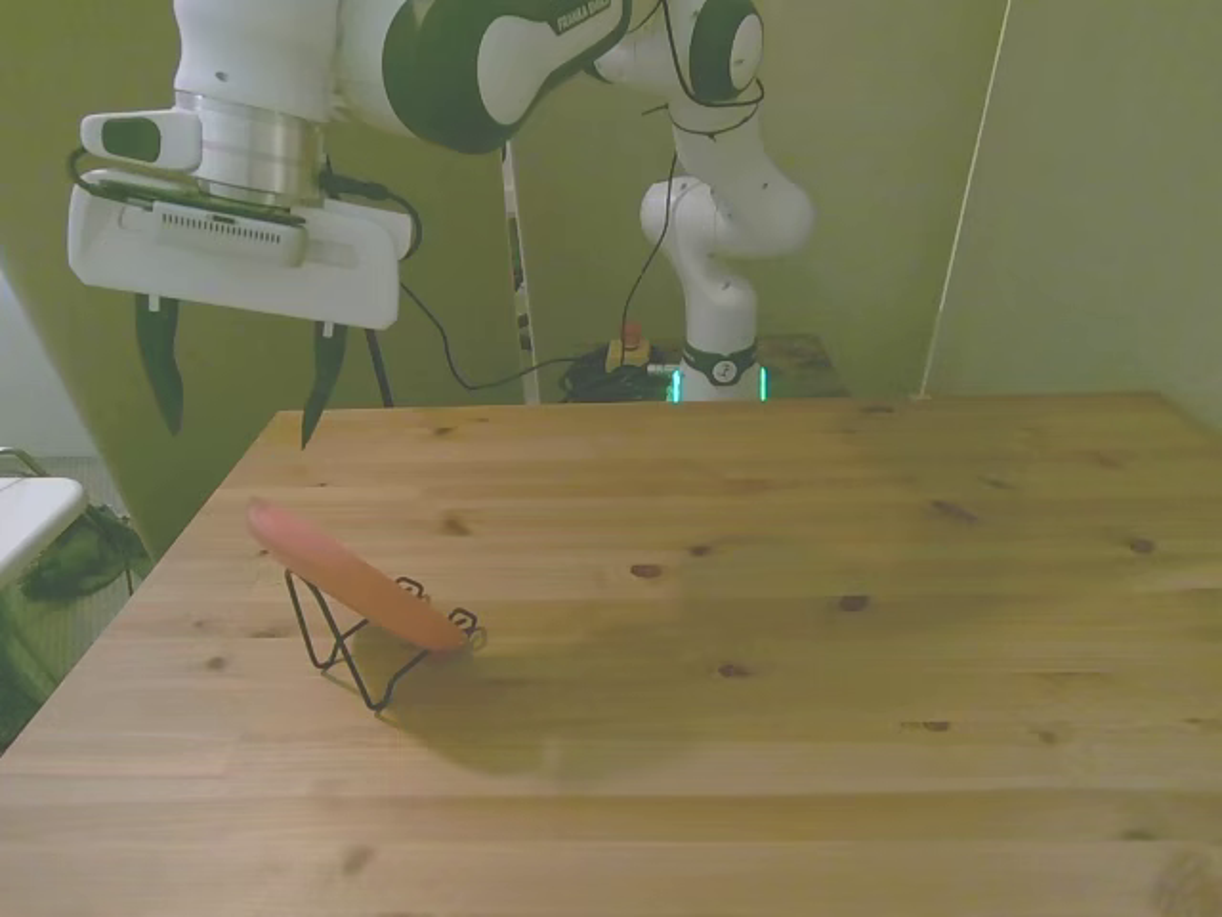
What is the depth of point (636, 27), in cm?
74.1
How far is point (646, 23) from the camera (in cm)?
73.5
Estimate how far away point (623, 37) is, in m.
0.768
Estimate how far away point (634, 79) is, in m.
0.808
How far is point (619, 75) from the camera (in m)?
0.817
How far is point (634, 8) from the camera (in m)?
0.671
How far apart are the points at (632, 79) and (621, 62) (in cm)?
2.4
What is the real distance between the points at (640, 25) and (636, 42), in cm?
3.1
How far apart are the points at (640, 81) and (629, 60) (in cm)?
2.9
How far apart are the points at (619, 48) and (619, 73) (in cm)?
3.4
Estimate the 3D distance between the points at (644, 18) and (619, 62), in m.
0.069
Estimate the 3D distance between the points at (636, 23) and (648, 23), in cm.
2.0
